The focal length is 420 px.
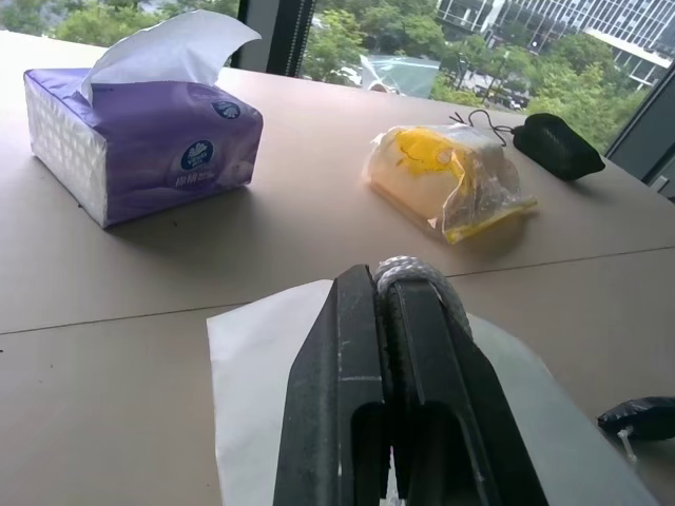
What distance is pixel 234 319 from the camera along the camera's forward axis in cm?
21.9

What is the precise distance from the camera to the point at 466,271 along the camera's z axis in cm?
34.2

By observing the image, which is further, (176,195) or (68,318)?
(176,195)

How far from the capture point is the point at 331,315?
73 mm

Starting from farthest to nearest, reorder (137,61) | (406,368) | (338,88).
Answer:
(338,88)
(137,61)
(406,368)

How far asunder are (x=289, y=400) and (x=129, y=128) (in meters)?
0.21

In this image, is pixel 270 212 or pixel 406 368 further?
pixel 270 212

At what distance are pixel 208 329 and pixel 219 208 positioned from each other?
0.368 ft

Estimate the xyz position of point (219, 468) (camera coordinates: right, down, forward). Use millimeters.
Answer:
(-47, 86, 163)

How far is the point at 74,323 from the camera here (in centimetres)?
19.4

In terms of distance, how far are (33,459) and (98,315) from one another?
0.07 metres

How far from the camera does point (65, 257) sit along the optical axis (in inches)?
8.70

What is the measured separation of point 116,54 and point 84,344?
0.16 m

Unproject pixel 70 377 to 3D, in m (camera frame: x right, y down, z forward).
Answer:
(-0.114, 0.054, 0.175)

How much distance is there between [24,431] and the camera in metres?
0.15

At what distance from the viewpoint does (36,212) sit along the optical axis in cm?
23.9

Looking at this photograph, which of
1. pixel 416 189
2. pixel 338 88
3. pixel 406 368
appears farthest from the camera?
pixel 338 88

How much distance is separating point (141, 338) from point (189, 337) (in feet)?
0.07

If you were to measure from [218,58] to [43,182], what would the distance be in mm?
139

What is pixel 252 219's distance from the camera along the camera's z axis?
0.30m

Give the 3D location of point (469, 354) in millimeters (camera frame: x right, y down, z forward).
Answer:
(21, 16, 67)

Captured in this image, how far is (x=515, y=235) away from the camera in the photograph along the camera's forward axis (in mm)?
416

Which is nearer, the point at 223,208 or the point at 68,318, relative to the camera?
the point at 68,318
